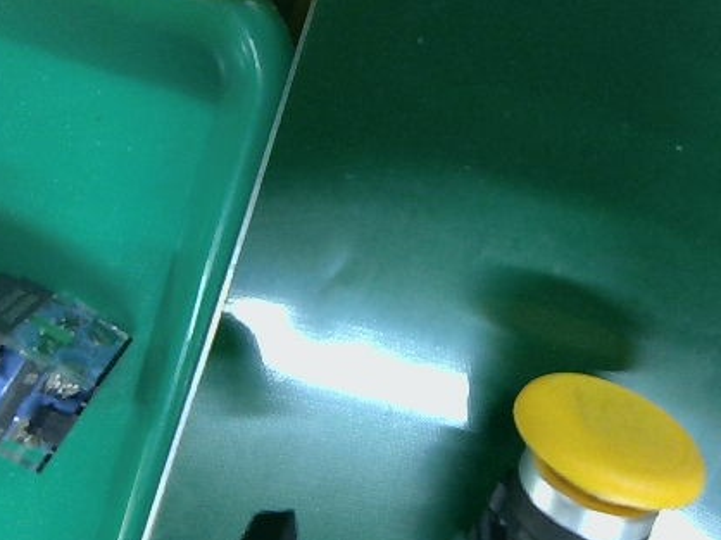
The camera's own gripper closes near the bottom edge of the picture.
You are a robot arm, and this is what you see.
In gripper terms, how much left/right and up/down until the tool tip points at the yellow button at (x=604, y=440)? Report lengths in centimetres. 1.3 to the right, 1.9 up
